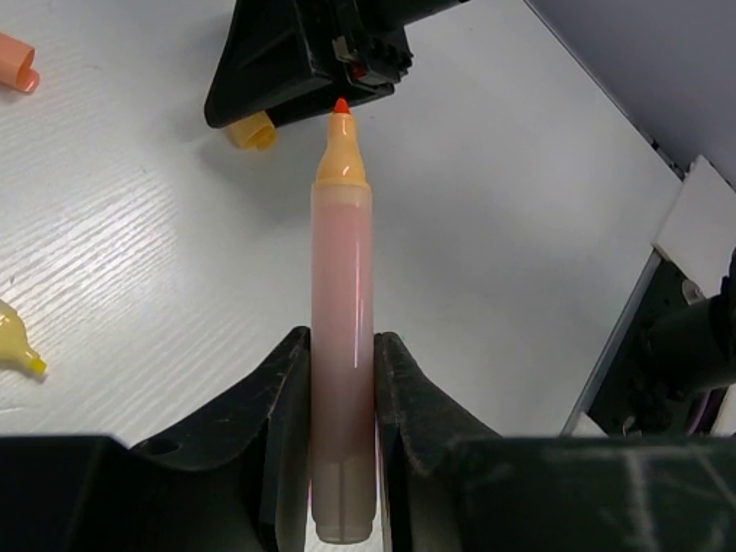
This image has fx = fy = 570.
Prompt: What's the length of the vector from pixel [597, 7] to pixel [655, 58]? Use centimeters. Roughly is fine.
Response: The distance is about 8 centimeters.

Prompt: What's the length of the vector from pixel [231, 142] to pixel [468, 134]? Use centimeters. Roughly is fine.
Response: The distance is about 20 centimeters.

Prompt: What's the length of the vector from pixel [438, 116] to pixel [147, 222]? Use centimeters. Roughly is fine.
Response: The distance is about 24 centimeters.

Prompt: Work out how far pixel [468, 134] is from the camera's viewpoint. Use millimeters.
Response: I'd say 446 millimeters.

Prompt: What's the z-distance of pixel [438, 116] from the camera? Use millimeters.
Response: 436 millimeters, roughly.

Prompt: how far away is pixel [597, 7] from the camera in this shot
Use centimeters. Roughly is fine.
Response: 60 centimeters or so.

